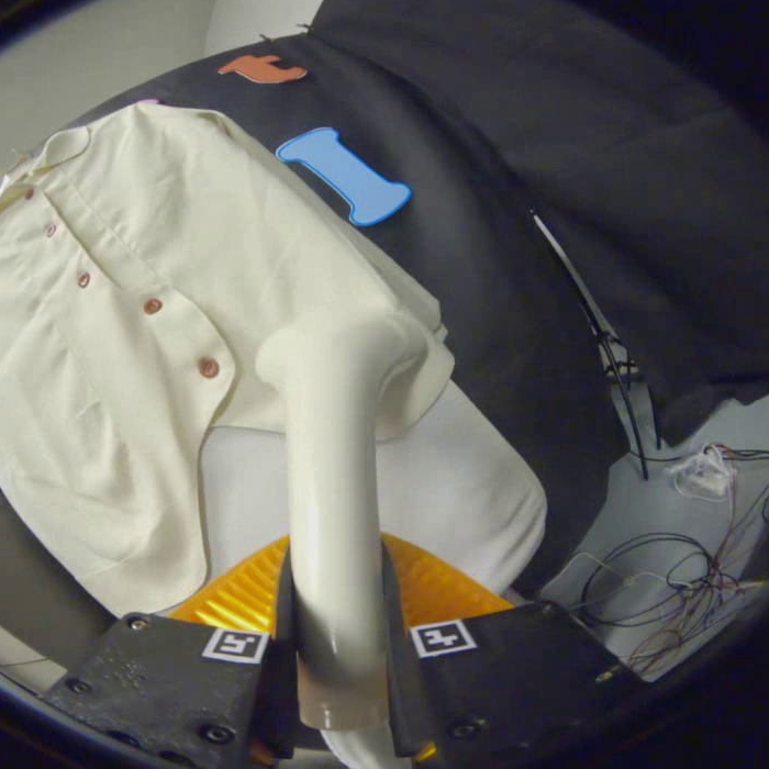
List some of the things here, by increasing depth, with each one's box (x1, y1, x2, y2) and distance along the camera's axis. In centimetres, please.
1. white ironing pad: [200, 382, 546, 592], 23.7 cm
2. blue bone-shaped object: [276, 127, 411, 226], 60.3 cm

